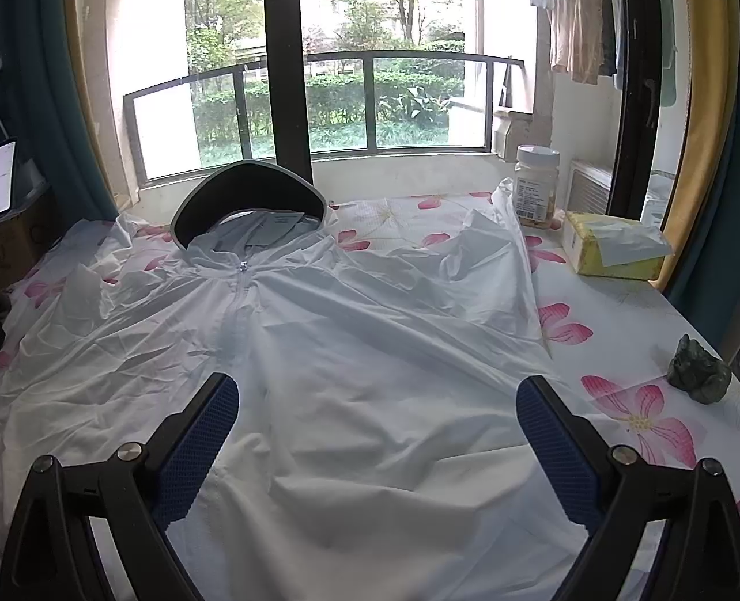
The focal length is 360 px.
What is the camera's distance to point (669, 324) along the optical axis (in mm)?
269

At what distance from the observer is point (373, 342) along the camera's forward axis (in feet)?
0.962

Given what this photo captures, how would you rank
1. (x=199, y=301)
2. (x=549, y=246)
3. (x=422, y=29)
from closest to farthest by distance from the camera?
1. (x=199, y=301)
2. (x=549, y=246)
3. (x=422, y=29)

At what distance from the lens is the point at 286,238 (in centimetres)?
47.0

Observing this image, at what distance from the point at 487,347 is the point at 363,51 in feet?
6.419

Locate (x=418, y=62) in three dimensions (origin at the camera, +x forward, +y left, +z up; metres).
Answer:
(1.697, -0.270, 1.359)

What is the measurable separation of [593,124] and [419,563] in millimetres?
2445

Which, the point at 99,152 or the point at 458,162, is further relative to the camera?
the point at 458,162

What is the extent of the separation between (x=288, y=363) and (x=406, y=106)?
1978 mm

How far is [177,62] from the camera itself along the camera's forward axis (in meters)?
1.499

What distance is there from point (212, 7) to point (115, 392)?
2167 mm

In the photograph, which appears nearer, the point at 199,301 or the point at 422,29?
the point at 199,301

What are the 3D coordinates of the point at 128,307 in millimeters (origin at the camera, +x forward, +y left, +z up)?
(351, 285, -12)

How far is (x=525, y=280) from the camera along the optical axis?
0.337 m

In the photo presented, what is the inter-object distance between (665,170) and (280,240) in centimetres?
207.7

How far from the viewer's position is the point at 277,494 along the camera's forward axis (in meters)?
0.183

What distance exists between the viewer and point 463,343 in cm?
27.4

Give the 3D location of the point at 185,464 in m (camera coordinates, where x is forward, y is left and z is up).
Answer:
(0.077, 0.048, -0.043)

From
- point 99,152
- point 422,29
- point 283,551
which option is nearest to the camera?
point 283,551

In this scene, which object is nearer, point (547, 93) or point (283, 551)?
point (283, 551)

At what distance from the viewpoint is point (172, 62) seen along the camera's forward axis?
58.63 inches

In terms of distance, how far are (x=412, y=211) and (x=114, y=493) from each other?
20.92 inches

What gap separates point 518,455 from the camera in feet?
0.599
